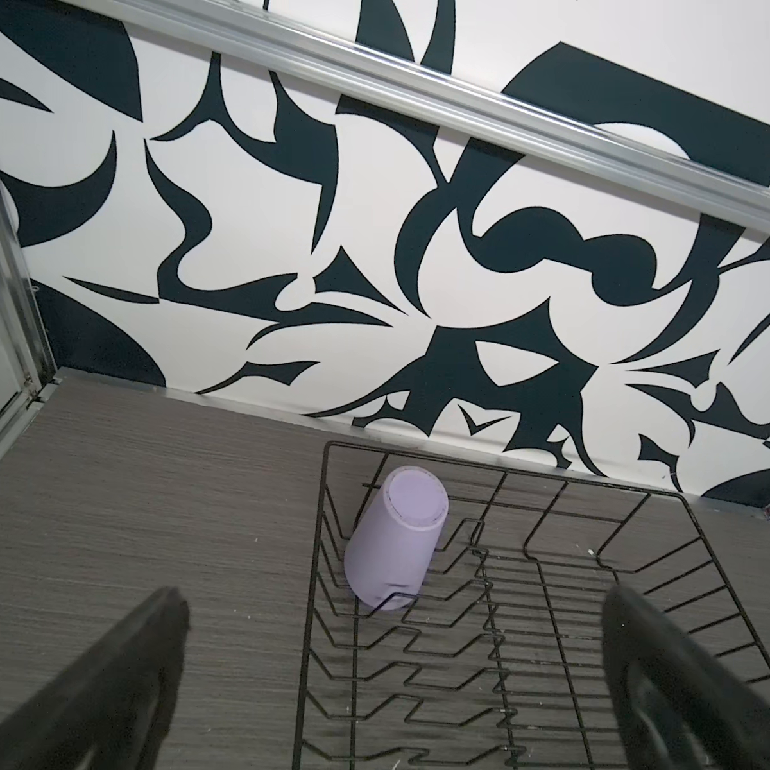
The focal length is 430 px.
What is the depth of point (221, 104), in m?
0.38
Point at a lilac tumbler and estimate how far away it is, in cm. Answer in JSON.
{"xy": [388, 554], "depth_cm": 37.6}
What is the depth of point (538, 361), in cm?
57.4
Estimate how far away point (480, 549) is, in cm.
52.9
